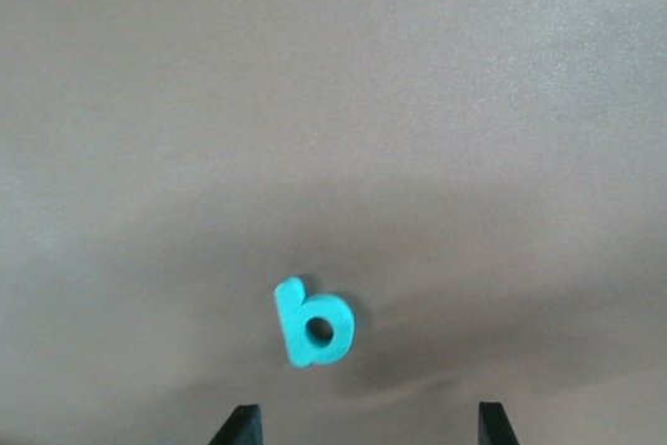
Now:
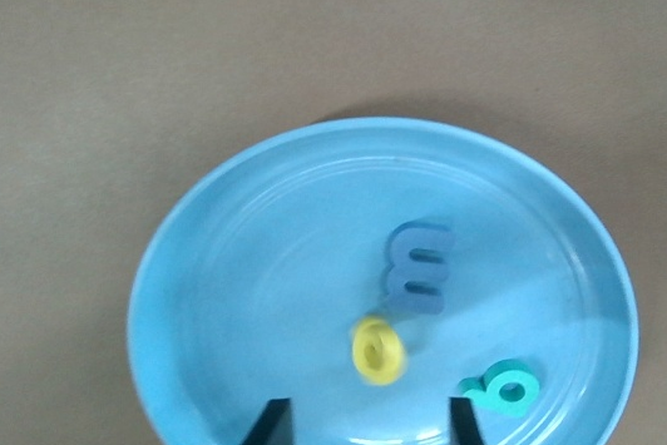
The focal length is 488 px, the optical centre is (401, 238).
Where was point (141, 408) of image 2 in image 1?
out of view
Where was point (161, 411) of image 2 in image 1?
out of view
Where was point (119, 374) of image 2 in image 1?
out of view
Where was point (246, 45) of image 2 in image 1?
out of view
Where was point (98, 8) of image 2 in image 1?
out of view
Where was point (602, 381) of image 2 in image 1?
out of view
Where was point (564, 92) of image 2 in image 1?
[79, 441]
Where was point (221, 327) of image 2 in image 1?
out of view
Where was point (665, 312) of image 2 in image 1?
out of view
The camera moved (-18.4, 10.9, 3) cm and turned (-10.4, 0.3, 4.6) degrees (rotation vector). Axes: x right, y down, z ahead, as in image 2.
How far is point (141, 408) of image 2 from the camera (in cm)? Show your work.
Same point in image 1: out of view, so can't triangulate
Depth by eye ~ 22.8 cm
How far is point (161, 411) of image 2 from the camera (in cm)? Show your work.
Same point in image 1: out of view, so can't triangulate
Depth by eye ~ 19.7 cm
